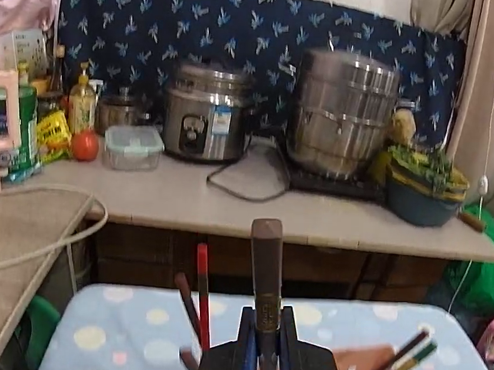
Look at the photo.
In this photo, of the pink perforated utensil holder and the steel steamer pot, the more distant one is the steel steamer pot.
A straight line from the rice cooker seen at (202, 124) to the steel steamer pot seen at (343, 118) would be 0.356 metres long.
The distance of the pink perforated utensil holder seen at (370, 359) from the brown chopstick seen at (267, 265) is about 0.293 metres.
